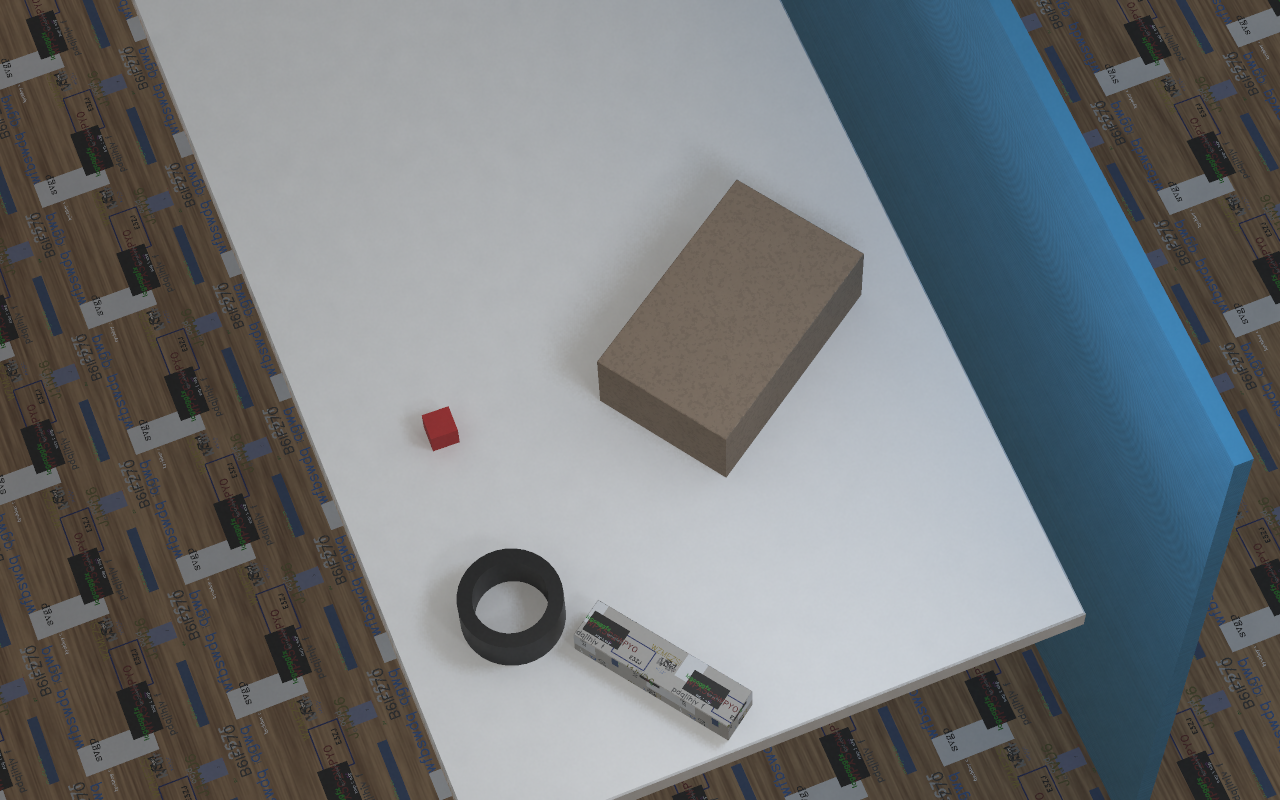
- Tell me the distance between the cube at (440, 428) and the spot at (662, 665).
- My estimate is 35 cm.
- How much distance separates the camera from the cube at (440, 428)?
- About 369 cm from the camera.
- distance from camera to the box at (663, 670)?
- Around 356 cm.
